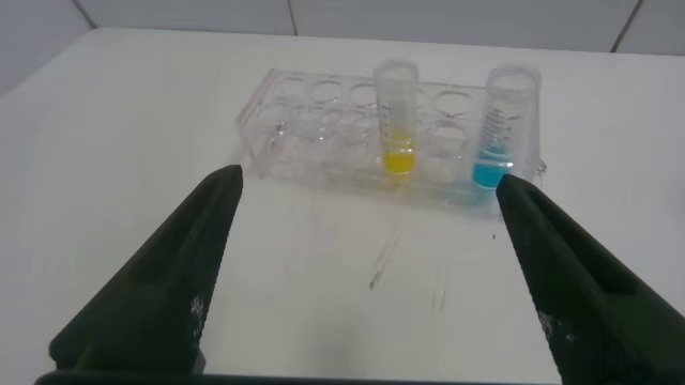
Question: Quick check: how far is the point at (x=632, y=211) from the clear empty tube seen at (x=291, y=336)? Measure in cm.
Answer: not in the image

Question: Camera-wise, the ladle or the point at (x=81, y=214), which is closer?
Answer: not in this picture

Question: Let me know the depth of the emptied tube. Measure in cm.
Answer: no emptied tube visible

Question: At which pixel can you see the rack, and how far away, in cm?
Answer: (x=321, y=128), 35.2 cm

